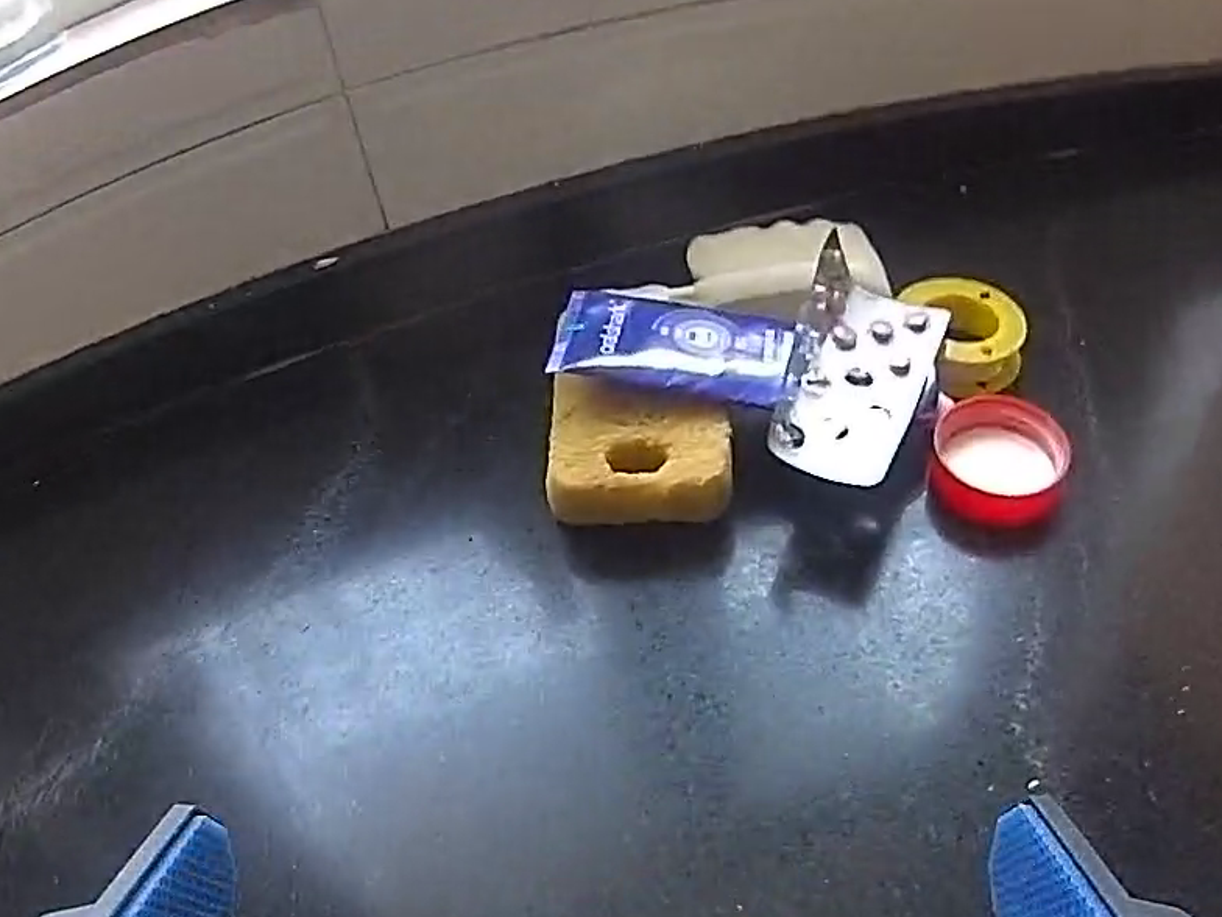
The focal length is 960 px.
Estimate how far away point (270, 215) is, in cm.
40.6
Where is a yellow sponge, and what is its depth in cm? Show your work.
Location: (628, 456)
Edge pixels: (549, 449), (730, 449)
Size in pixels = 730 - 549 = 181 px
True size ≈ 6.4 cm
Distance from the camera = focal length * true size / size in pixels = 960 * 6.4 / 181 = 33.9 cm
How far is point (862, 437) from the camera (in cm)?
31.6
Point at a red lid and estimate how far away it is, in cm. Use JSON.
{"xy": [1001, 456], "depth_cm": 32.9}
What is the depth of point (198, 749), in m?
0.316
